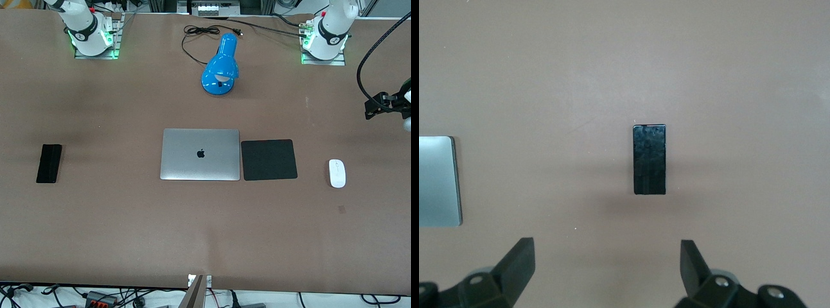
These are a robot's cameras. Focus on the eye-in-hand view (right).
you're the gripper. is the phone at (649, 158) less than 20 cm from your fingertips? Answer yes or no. No.
